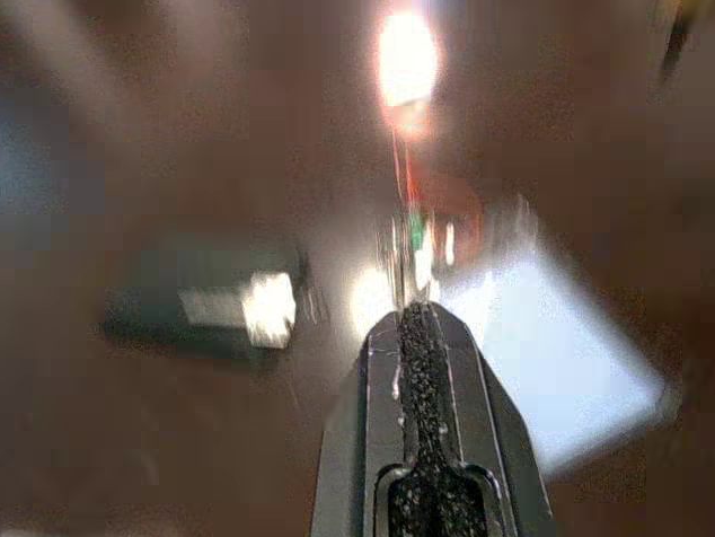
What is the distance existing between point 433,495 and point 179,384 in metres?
0.167

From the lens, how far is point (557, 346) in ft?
0.586

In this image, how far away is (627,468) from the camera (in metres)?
0.150

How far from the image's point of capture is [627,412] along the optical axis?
159 mm

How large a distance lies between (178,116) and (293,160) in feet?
0.393

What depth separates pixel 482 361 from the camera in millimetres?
86

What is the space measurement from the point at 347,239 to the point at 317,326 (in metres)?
0.051

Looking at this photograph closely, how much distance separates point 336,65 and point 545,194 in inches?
7.64

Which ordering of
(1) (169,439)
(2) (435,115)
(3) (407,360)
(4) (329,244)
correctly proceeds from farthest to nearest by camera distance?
(2) (435,115) > (4) (329,244) > (1) (169,439) > (3) (407,360)

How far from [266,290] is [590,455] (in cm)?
15.2

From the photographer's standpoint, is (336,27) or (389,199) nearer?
(389,199)

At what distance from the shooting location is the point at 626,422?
15.7cm

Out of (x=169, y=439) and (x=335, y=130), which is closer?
(x=169, y=439)

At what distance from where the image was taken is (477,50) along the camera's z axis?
0.317 metres

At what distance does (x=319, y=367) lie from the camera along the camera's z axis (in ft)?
0.640

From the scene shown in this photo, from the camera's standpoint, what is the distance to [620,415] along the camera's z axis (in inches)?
6.26

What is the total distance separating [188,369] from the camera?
0.206m

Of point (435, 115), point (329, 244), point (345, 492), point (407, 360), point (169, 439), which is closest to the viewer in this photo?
point (345, 492)

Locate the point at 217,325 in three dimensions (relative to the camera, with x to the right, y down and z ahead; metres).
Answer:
(-0.066, 0.027, 0.216)

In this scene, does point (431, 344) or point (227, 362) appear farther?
point (227, 362)

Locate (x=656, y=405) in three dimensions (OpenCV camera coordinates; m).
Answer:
(0.105, 0.048, 0.158)

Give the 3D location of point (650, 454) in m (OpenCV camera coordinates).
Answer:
(0.098, 0.062, 0.151)

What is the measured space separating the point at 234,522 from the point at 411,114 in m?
0.239
